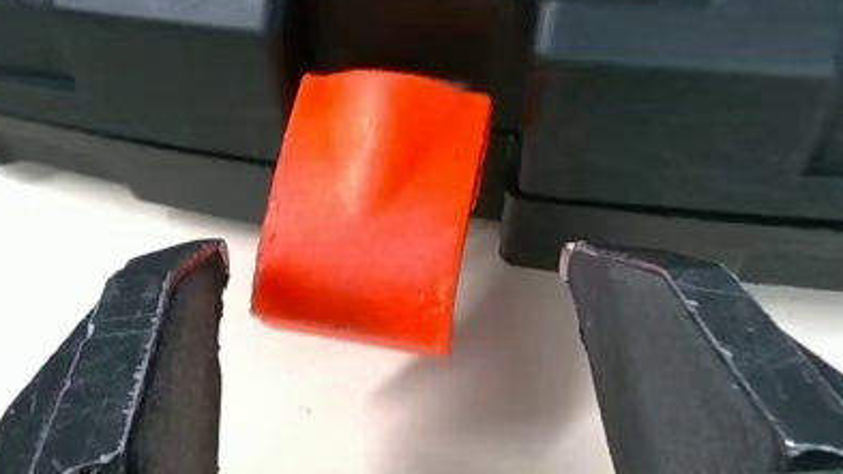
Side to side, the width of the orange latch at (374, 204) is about 2.9 centimetres.
